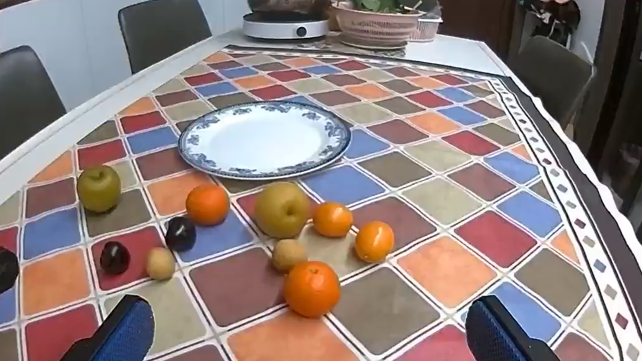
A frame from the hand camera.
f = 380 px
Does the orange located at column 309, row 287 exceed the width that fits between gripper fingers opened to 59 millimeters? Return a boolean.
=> False
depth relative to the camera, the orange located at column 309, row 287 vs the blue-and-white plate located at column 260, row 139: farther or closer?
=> Closer
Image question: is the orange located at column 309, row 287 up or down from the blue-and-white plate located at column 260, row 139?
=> Down
